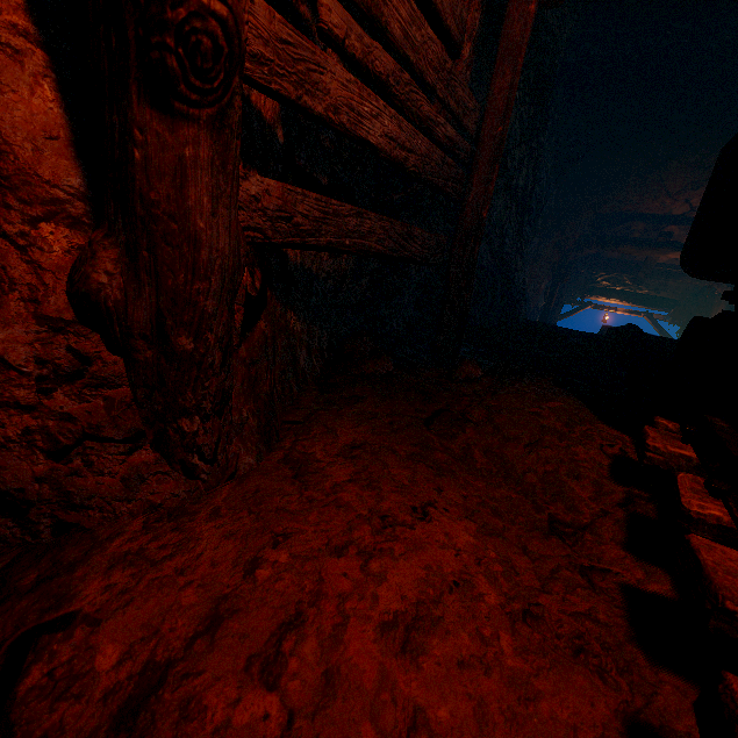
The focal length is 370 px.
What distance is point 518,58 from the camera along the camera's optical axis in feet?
8.79

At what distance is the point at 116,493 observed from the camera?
0.97m

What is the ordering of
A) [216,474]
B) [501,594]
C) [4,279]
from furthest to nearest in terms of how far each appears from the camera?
[216,474] > [501,594] > [4,279]

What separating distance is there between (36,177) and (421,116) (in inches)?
82.8

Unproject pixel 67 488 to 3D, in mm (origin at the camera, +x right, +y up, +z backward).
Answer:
(-747, -297, -922)

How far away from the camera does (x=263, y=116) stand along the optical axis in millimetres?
1680

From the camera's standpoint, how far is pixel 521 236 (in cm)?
611

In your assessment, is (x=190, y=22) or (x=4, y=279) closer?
(x=190, y=22)

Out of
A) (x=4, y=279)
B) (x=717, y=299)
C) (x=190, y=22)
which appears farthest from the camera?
(x=717, y=299)

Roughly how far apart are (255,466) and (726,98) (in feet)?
29.4

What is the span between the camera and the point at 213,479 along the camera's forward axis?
3.79 feet

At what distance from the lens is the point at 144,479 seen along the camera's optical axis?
3.32ft

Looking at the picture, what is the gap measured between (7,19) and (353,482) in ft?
4.73

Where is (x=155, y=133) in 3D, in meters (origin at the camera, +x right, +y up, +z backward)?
(-0.46, 0.50, -0.79)

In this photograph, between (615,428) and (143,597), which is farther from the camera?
(615,428)

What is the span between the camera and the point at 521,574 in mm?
1128

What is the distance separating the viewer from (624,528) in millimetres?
1401

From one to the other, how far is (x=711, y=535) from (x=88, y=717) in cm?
154

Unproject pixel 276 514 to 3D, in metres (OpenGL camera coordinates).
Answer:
(-0.27, -0.42, -1.07)

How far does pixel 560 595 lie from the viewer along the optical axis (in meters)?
1.06

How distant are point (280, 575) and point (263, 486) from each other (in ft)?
1.23

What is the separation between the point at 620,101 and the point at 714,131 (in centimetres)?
174

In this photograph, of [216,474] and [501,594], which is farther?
[216,474]
